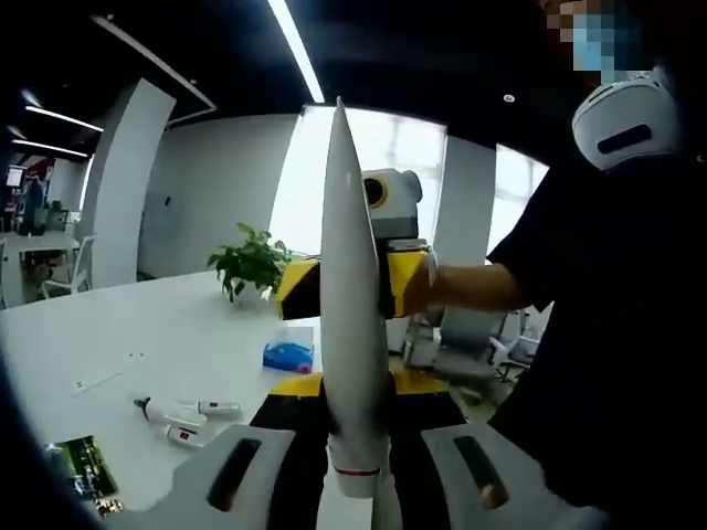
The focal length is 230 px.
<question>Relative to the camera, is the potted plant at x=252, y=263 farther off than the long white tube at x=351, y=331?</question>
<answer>yes</answer>
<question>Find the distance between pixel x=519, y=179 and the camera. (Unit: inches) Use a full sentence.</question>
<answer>Measured from the camera, pixel x=519, y=179 is 92.1 inches away.</answer>
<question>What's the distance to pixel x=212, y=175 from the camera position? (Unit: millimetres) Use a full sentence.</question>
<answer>Seen from the camera, pixel x=212, y=175 lies at a depth of 2485 millimetres.</answer>
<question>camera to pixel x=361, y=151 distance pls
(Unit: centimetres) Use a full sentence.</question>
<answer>Along the camera's viewing axis, pixel x=361, y=151 is 241.7 centimetres out.</answer>
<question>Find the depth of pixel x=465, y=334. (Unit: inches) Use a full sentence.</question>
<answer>From the lens, pixel x=465, y=334 is about 71.9 inches away.</answer>
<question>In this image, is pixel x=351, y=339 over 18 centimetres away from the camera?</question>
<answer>no</answer>
